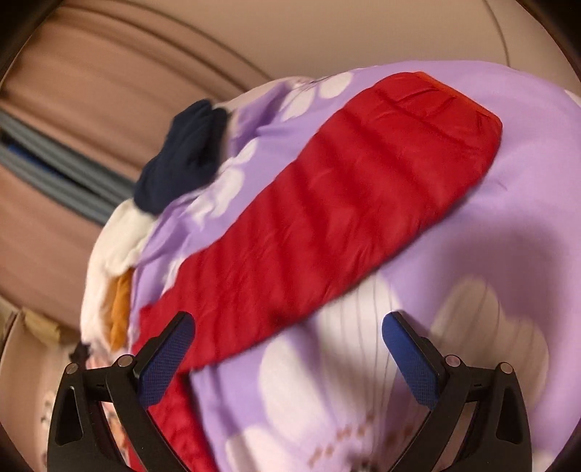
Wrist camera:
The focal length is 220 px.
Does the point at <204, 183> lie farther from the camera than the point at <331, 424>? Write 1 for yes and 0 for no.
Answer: 1
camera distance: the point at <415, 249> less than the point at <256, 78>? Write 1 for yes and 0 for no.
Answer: 1
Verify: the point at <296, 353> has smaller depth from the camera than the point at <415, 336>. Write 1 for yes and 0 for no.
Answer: 0
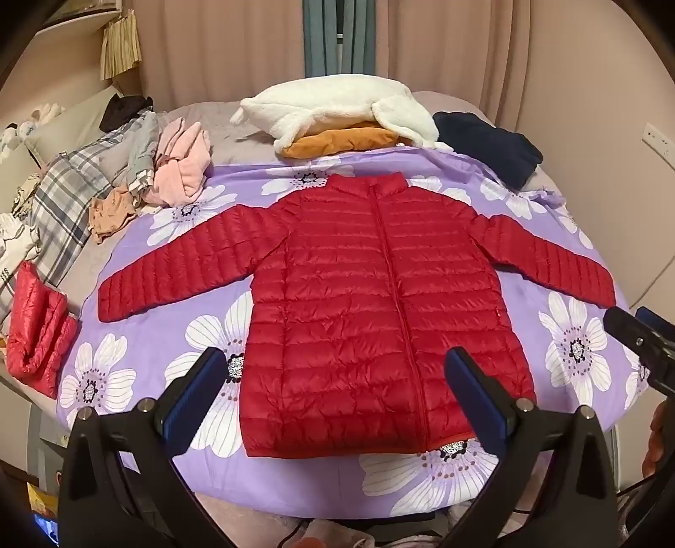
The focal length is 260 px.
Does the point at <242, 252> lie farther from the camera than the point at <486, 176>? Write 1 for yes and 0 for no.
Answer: 0
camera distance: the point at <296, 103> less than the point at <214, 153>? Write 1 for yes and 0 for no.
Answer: 1
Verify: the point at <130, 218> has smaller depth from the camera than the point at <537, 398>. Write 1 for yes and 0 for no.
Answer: 0
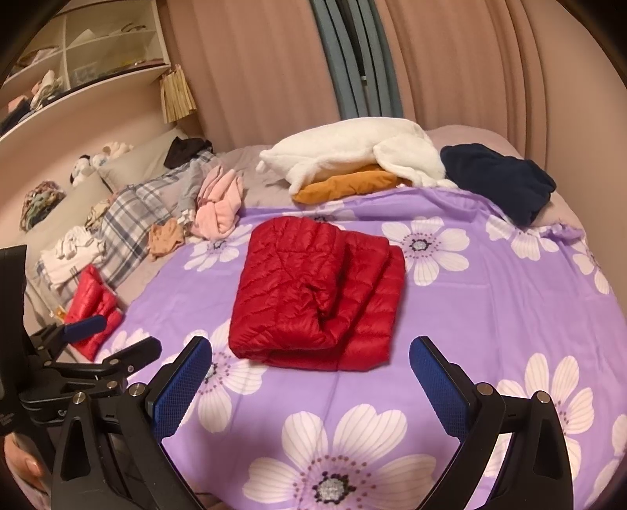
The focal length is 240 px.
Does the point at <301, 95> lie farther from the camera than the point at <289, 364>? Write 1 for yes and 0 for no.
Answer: 1
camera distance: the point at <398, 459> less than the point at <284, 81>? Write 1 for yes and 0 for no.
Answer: 1
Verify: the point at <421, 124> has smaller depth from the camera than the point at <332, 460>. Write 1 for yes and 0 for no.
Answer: 0
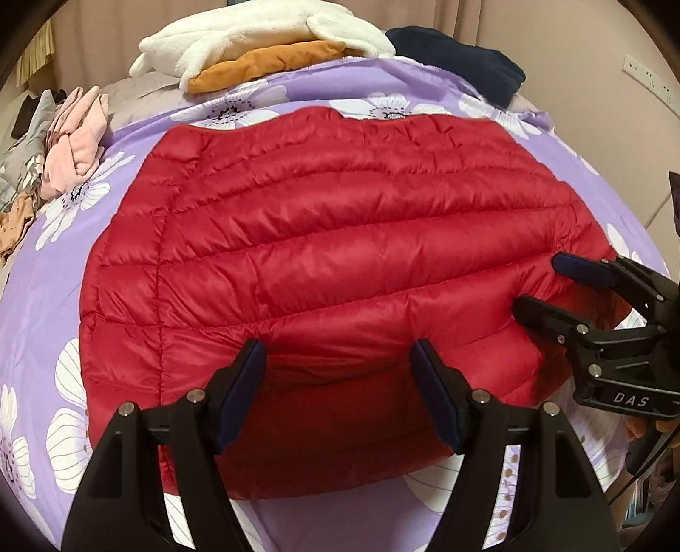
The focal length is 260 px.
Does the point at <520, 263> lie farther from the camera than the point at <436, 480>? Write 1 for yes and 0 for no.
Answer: 1
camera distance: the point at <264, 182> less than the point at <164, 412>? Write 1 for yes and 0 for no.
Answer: 0
